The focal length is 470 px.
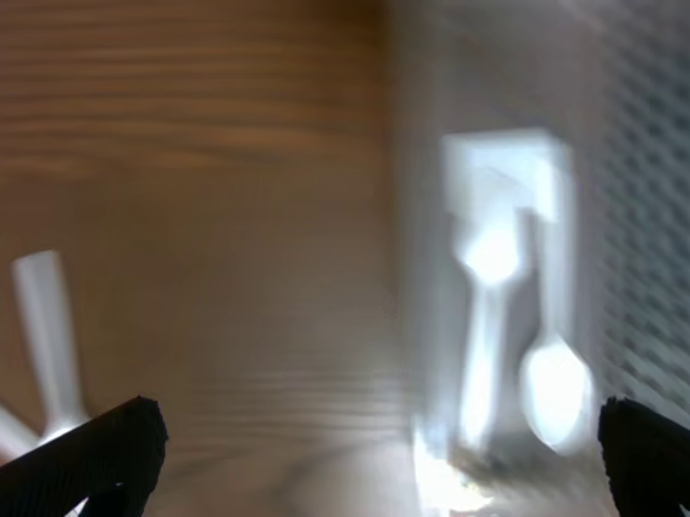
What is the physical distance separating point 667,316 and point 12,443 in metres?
0.424

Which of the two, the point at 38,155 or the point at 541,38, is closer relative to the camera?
the point at 541,38

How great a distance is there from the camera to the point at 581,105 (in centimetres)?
25.9

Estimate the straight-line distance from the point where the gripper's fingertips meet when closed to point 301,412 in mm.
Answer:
215

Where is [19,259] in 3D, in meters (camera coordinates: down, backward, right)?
(0.001, -0.301, -0.201)

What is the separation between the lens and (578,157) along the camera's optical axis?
0.262 metres

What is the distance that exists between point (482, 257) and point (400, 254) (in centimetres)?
4.9

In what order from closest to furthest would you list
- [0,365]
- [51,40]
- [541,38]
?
[541,38]
[51,40]
[0,365]

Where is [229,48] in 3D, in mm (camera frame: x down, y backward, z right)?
(-122, -274, -67)

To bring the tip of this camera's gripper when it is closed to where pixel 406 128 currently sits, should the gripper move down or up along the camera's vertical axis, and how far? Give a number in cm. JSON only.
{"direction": "up", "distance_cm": 11.0}

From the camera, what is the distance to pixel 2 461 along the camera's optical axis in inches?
12.56

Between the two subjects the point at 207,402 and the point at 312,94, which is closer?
the point at 312,94

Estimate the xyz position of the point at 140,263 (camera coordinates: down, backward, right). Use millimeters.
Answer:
(3, -295, -125)

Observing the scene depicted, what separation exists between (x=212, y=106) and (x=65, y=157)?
0.095 m

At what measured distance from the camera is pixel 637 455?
79 mm

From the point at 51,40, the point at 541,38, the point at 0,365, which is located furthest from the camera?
the point at 0,365

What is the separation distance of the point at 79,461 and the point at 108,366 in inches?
10.18

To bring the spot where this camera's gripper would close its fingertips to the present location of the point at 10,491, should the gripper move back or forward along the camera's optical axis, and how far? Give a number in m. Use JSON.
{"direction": "back", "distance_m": 0.033}

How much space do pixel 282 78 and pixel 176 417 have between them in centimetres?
22.1

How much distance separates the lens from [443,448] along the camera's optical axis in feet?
0.960

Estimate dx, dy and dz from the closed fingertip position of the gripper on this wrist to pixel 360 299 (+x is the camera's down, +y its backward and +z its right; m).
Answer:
(-0.009, -0.191, 0.004)

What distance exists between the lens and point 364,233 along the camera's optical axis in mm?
281

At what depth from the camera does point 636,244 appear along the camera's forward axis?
266 mm

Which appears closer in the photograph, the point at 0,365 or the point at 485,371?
the point at 485,371

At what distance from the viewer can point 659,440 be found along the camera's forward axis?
0.239ft

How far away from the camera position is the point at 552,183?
266 millimetres

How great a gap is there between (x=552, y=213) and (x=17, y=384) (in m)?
0.351
